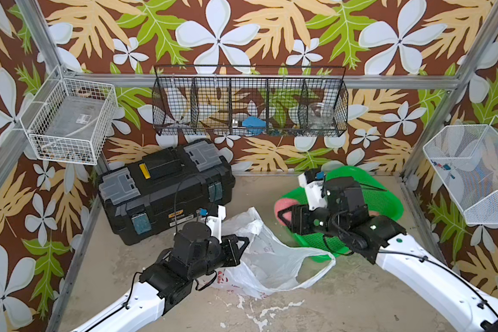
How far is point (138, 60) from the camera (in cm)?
91.9
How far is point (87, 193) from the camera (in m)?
1.126
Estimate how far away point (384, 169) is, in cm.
127.4
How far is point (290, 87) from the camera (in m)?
0.950
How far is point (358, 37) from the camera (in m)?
0.869
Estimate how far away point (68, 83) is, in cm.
92.0
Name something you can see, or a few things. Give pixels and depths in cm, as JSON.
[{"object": "blue object in rear basket", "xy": [254, 125], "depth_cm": 96.1}, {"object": "black wire basket", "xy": [203, 100], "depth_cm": 99.9}, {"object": "black tool case", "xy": [141, 200], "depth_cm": 92.0}]
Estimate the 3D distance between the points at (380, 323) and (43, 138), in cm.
99.8
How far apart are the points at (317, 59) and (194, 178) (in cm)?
50.3
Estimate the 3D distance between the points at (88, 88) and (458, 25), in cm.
105.2
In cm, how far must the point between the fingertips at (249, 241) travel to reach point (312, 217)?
17.2
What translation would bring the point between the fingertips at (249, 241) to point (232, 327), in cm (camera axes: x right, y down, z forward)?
-4.3, 24.7, 8.8
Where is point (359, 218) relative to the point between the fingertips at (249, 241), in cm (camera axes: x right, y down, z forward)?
21.0, -6.3, -16.8
